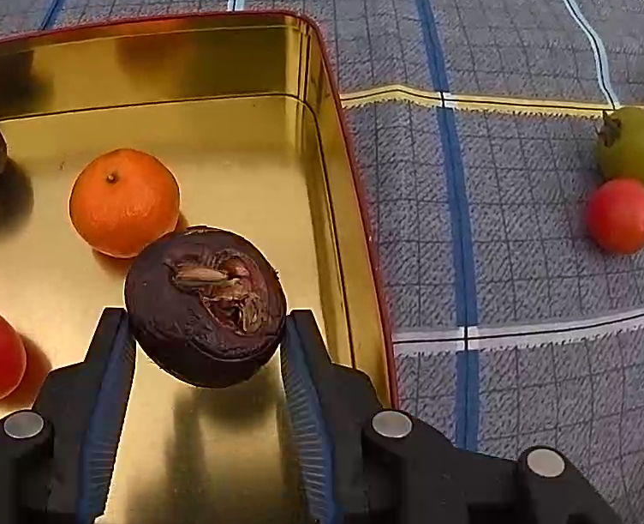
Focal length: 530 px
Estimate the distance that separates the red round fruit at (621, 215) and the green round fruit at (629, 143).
Around 0.035 metres
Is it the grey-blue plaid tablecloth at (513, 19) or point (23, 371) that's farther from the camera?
The grey-blue plaid tablecloth at (513, 19)
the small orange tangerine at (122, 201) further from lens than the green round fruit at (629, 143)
No
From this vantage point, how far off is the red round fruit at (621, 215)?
Around 0.188 metres
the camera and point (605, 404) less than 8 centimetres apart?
No
